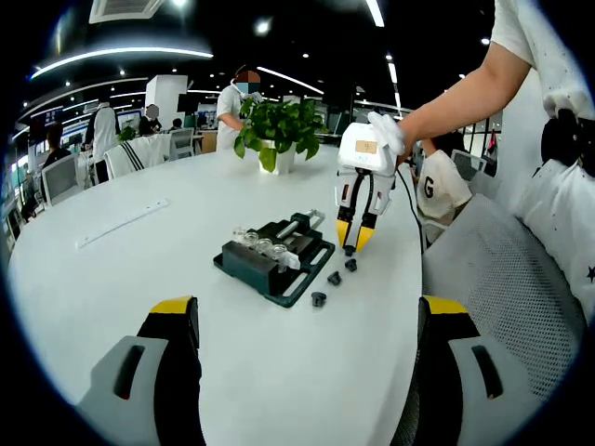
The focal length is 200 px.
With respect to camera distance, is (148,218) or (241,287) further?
(148,218)

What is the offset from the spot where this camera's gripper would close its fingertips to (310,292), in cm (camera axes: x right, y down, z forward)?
(0.4, 3.9, 12.4)

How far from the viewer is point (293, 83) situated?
502.5cm

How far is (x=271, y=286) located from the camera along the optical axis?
21.7 cm

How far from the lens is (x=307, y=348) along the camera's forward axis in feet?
0.543

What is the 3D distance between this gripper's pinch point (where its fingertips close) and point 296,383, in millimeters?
93

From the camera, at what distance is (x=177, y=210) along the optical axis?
40.7cm

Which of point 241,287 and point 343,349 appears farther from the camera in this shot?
point 241,287

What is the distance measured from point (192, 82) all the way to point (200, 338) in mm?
7187

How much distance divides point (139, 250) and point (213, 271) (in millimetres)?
166

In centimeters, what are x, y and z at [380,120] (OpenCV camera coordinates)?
(8.6, -10.9, 19.2)

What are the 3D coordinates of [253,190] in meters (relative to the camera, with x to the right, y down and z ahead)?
(-0.151, -0.079, 0.565)

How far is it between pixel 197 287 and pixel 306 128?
59.7cm

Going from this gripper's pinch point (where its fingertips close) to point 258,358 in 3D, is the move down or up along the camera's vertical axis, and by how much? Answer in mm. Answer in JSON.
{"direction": "down", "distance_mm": 78}

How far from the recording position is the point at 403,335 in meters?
0.176

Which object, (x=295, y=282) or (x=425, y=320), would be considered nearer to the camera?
(x=425, y=320)

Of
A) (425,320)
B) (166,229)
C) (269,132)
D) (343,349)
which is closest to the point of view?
(425,320)

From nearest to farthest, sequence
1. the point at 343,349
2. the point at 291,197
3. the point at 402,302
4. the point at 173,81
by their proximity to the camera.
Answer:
the point at 343,349 < the point at 402,302 < the point at 291,197 < the point at 173,81

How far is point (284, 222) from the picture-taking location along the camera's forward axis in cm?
35.4

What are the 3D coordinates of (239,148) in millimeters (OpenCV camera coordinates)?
(-236, -249, 656)

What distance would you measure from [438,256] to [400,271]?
8.7cm

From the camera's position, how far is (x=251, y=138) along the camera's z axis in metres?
0.650

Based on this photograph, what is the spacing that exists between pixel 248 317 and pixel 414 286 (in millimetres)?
237

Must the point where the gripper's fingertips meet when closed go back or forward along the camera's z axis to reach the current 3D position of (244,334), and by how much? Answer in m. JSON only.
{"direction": "forward", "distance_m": 0.056}

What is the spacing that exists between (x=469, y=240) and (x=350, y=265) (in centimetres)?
20.3

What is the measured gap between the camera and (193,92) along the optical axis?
470.8 cm

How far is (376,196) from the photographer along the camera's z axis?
0.895 feet
